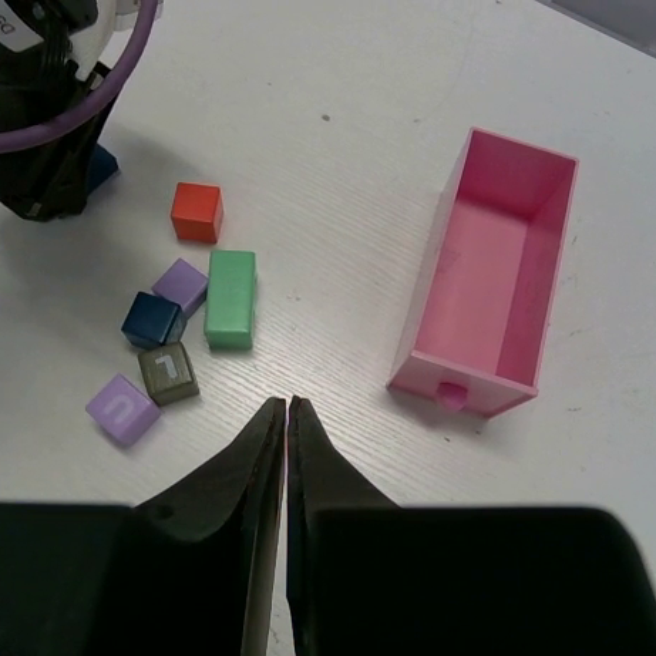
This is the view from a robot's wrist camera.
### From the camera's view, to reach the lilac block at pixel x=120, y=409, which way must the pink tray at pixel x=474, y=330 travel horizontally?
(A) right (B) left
(B) left

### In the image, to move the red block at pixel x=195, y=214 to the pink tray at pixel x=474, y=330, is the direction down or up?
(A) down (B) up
(A) down

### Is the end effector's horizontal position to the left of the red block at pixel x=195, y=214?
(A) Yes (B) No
(B) No

